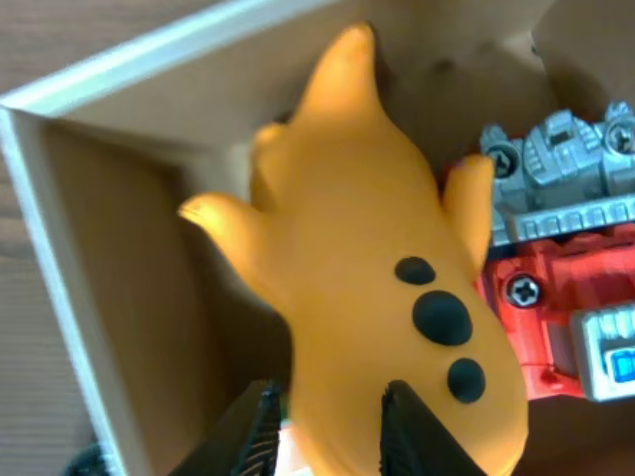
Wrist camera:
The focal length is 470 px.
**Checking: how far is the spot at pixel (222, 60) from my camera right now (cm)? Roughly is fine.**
14 cm

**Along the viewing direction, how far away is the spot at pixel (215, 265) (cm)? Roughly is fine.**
22 cm

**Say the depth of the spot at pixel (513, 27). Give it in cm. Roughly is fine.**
20 cm

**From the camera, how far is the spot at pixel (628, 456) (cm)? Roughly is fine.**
19 cm

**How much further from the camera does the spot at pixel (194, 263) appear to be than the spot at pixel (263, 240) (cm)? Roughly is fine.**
7 cm

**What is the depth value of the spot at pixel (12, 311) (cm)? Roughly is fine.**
23 cm

